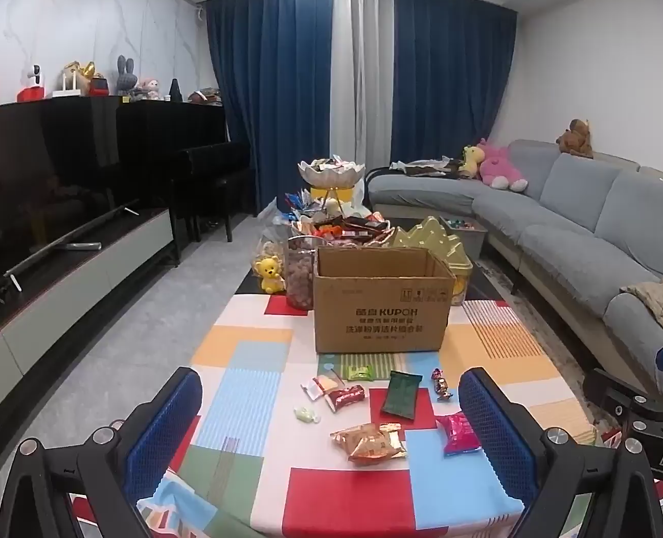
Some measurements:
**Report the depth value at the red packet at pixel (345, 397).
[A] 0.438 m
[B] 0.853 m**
[A]

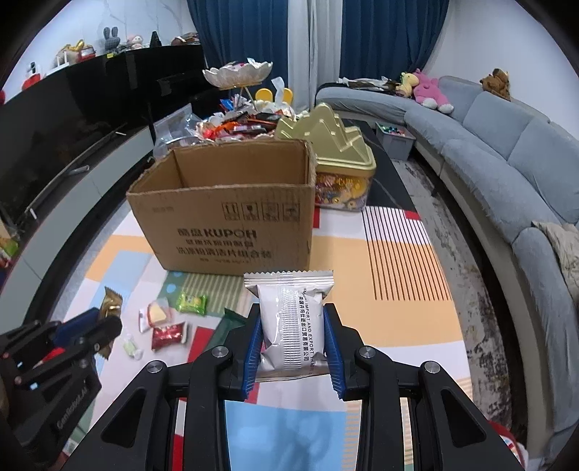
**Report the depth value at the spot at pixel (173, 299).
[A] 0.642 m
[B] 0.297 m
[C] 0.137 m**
[B]

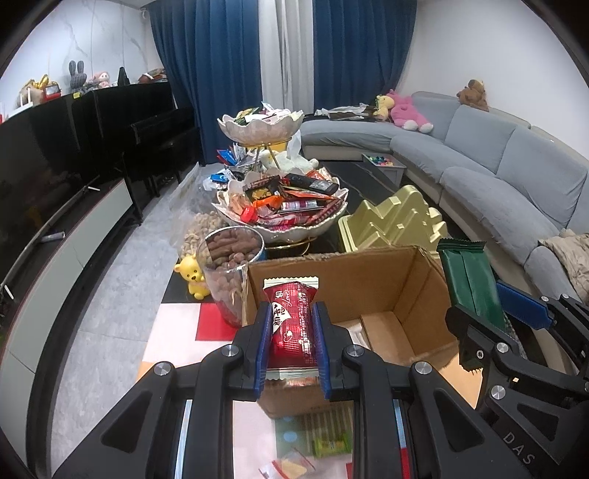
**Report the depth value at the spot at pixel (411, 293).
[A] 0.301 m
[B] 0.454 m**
[A]

